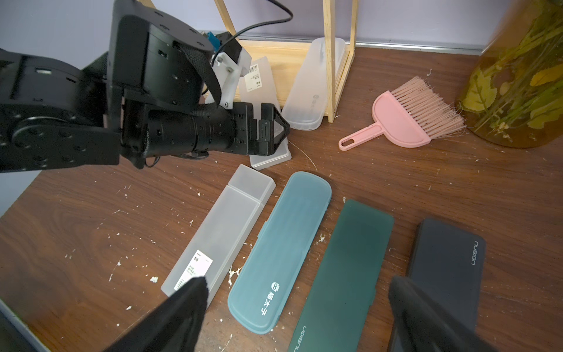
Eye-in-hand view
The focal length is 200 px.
Give your best guess for how wide the teal case at (x=261, y=290) is. In millimeters, please. Tell me briefly.
=> I'd estimate 77 millimetres.
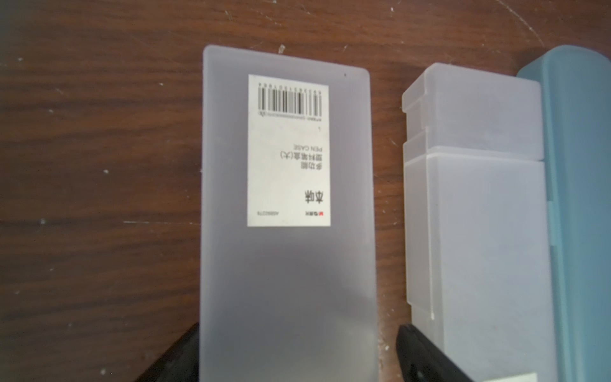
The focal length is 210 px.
Give your best guess for how wide the barcode is. In millimeters, please. Tell me briefly.
=> I'd estimate 10 millimetres.
